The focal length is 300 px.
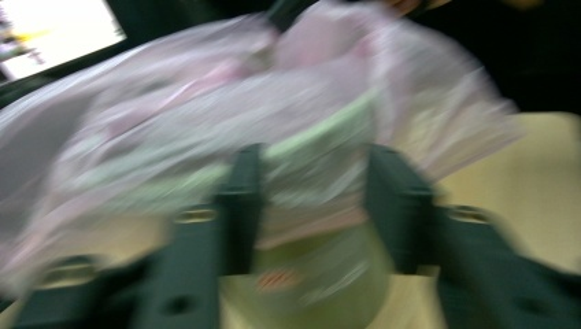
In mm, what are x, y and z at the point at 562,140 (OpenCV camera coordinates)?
(317, -27, 341)

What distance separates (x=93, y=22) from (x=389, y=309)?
6.890 ft

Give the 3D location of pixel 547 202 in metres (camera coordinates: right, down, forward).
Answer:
(0.250, 0.037, 0.285)

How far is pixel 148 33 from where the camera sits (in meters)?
2.114

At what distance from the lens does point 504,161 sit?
1.122 ft

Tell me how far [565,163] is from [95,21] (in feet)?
7.013

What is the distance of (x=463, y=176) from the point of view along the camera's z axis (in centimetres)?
34.5

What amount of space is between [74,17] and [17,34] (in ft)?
0.947

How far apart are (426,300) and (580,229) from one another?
0.488 ft

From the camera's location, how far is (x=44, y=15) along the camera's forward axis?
4.985ft

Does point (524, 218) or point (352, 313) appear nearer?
point (352, 313)

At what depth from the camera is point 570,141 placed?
33.7 cm

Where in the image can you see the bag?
[287, 103]

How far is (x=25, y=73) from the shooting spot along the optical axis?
149.0 cm

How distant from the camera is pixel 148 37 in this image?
2116 mm

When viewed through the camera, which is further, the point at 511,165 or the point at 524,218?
the point at 511,165

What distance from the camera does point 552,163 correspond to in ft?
1.047
